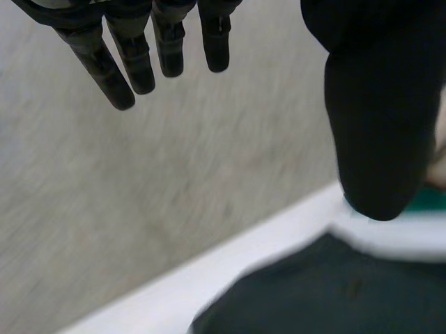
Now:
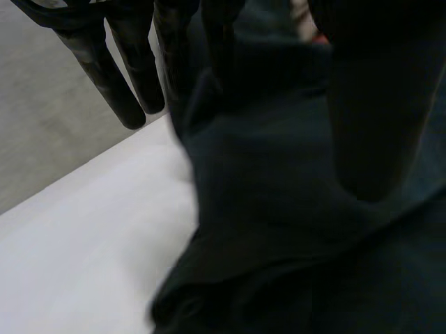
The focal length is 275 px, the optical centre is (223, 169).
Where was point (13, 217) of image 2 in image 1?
[116, 298]
